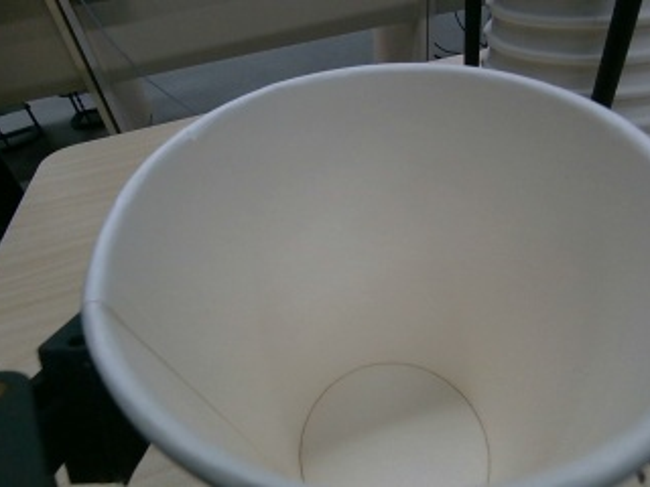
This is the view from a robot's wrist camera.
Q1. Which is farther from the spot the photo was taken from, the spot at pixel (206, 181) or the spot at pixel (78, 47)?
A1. the spot at pixel (78, 47)

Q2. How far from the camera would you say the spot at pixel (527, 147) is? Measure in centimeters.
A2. 8.4 cm

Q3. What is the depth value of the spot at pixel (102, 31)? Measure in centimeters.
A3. 131.3 cm

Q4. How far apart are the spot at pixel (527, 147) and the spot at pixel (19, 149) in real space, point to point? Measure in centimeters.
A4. 200.0 cm

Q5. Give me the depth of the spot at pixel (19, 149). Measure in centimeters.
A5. 166.0 cm

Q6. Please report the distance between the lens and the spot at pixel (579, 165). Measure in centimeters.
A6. 7.7 cm

